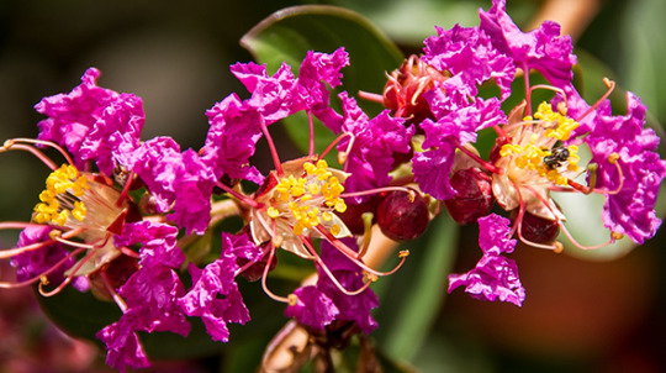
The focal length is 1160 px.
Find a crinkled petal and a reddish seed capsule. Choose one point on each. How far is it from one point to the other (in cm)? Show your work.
Crinkled petal: at (220, 288), depth: about 15.9 cm
Reddish seed capsule: at (411, 89), depth: about 17.1 cm
Gap in the image plane: about 3.9 cm
Depth gap = 17.1 - 15.9 = 1.2 cm
Total distance = sqrt(gap in the image plane^2 + depth gap^2) = sqrt(3.9^2 + 1.2^2) = 4.1 cm
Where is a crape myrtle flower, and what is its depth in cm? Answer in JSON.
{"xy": [300, 189], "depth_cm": 16.6}
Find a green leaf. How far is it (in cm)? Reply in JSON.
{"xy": [327, 40], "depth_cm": 19.3}
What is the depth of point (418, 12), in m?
0.236
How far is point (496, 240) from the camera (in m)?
0.164
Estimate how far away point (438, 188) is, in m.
0.162
